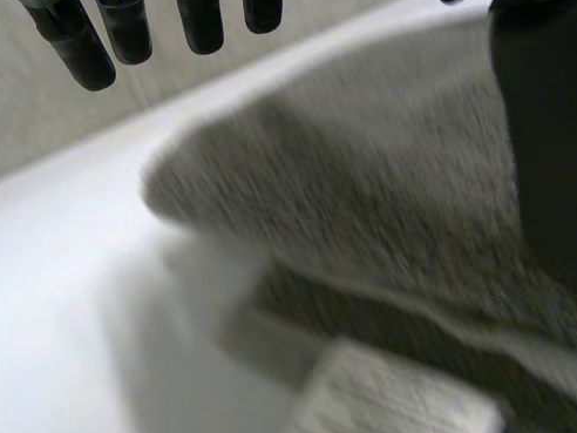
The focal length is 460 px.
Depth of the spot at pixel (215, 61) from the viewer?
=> 26.3 in
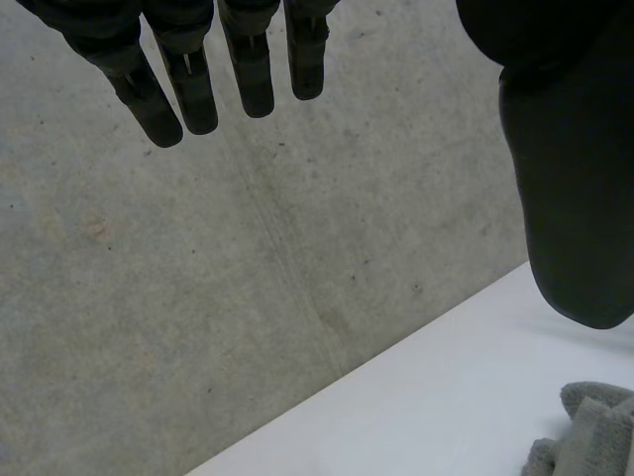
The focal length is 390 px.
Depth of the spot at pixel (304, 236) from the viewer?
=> 27.3 in
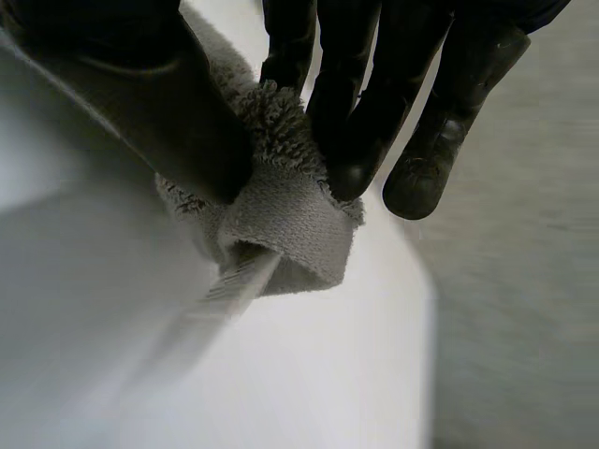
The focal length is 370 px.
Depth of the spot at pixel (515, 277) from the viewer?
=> 23.9 in
